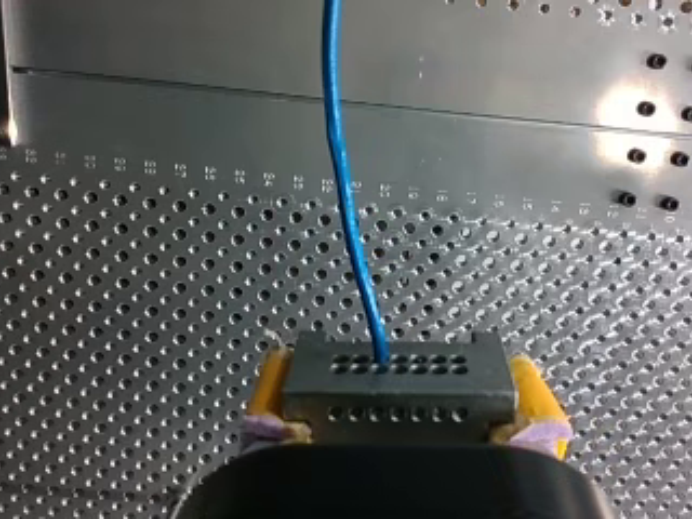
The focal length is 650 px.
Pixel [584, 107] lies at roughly 16.7 inches from the camera.
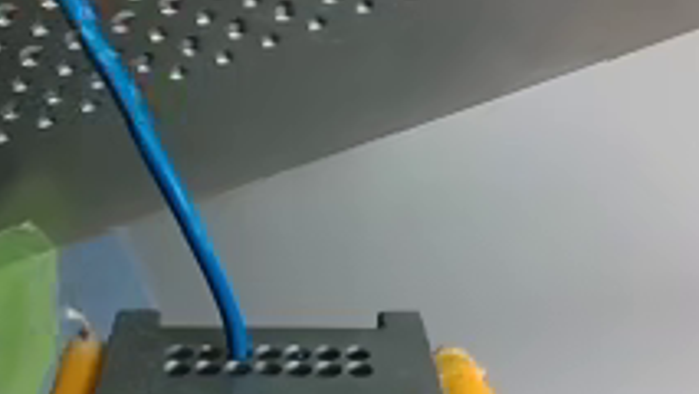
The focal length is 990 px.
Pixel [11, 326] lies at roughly 18.0 inches from the camera.
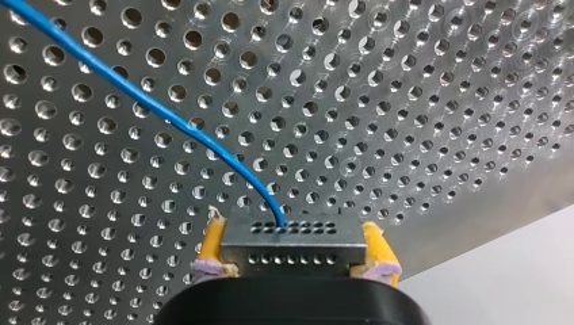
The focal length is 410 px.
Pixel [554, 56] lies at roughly 9.7 inches from the camera.
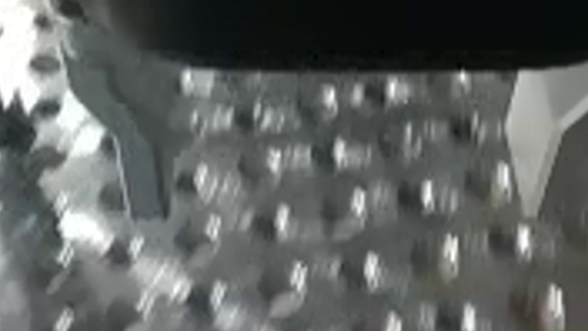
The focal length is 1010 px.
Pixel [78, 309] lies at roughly 7.3 inches from the camera.
